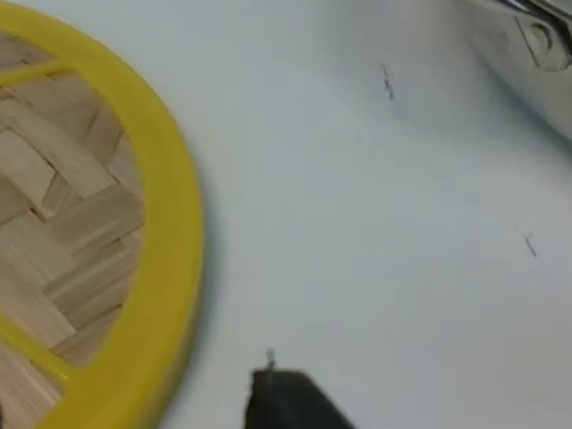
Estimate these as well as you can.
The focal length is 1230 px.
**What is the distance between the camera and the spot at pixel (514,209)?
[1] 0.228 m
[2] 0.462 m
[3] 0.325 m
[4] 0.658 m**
3

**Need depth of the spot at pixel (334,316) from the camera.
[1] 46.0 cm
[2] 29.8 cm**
2

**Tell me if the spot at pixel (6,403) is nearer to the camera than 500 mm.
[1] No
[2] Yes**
2

